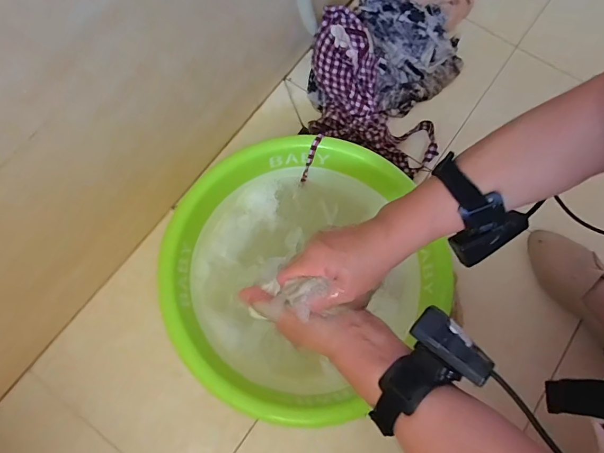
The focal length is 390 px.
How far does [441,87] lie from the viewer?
26.74 inches

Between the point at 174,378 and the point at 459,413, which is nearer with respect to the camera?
the point at 459,413

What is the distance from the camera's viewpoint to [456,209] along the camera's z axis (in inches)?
13.59

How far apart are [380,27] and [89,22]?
1.589ft

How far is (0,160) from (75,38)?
0.12 meters

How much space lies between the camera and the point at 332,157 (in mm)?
531

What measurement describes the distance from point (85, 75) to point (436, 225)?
0.34 m

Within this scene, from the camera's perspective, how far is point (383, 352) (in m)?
0.36

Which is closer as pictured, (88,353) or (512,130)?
(512,130)

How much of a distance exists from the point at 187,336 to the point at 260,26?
1.413 ft

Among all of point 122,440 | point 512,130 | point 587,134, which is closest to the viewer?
point 587,134

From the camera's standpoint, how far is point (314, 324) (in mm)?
383

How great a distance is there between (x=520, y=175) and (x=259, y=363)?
372 millimetres

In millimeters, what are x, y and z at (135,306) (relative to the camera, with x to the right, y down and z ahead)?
(-245, 117, 578)

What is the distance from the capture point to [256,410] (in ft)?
1.43

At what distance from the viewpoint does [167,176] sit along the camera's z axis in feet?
1.93

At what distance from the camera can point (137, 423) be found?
53.6 cm

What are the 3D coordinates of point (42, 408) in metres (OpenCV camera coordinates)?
(-0.357, 0.251, 0.541)

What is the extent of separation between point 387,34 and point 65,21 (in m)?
0.50

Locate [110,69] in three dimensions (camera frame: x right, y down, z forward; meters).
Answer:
(-0.174, -0.143, 0.357)

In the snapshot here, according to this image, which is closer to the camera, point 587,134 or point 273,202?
point 587,134

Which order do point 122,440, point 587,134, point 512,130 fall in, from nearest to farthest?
1. point 587,134
2. point 512,130
3. point 122,440

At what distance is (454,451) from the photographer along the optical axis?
0.28m
